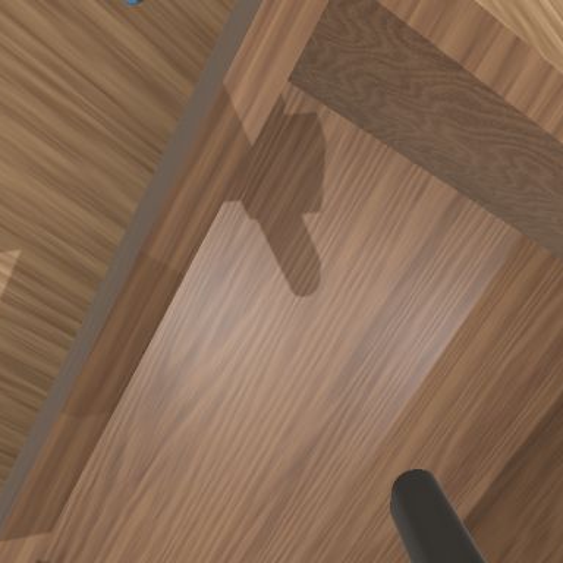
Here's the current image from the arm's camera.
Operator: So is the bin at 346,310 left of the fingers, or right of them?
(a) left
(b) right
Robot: b
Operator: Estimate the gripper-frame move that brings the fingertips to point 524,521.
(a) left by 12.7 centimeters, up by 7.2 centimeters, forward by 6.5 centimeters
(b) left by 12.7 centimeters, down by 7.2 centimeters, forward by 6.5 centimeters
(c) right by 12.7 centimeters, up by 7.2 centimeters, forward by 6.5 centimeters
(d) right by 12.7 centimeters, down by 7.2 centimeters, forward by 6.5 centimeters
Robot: d
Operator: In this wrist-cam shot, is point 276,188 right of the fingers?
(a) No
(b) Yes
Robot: b
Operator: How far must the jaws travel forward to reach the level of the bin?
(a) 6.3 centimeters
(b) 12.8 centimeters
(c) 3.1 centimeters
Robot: a
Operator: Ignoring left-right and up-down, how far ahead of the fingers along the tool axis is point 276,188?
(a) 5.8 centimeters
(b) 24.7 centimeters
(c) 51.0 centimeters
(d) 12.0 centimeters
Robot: a
